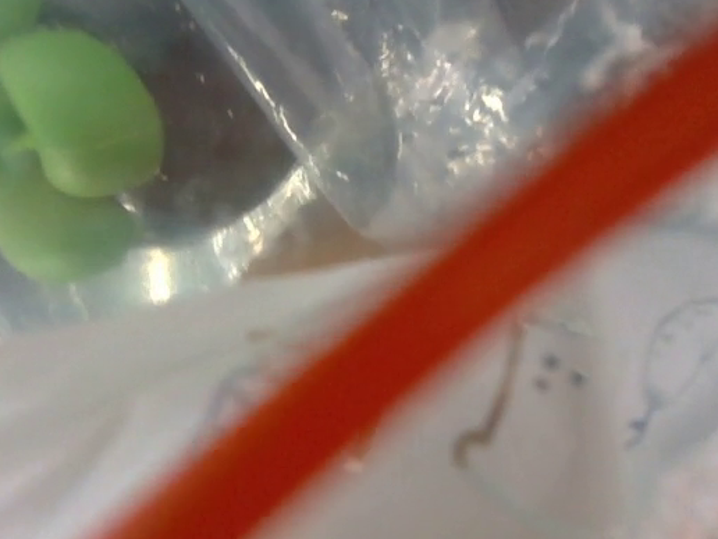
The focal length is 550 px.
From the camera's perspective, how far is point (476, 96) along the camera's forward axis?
0.11 m

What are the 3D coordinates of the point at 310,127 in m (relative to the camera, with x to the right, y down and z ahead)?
(-0.011, -0.033, 0.128)

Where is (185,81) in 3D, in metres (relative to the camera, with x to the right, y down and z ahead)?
(-0.041, -0.044, 0.132)

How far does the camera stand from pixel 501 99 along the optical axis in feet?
0.36

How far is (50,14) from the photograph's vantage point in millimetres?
131

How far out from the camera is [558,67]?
3.99 inches

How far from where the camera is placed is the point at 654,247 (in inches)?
4.09

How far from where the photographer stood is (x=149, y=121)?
0.14 meters

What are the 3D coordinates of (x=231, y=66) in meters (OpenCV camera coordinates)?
(-0.029, -0.046, 0.126)

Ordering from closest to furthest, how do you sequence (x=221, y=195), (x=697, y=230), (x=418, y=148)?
(x=697, y=230) < (x=418, y=148) < (x=221, y=195)

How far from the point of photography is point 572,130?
0.11 m

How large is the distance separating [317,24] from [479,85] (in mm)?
35

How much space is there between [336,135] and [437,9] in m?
0.04

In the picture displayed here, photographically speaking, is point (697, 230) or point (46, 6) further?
point (46, 6)

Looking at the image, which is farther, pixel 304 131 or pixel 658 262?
pixel 304 131

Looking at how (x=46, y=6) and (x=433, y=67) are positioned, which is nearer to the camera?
(x=433, y=67)

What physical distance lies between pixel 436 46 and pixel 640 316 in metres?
0.07

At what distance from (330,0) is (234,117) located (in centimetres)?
3.8

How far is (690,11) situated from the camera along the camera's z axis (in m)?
0.09

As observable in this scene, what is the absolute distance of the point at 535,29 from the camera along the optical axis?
9.9 centimetres

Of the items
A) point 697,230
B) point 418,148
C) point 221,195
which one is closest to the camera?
point 697,230

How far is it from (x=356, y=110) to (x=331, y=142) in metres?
0.01
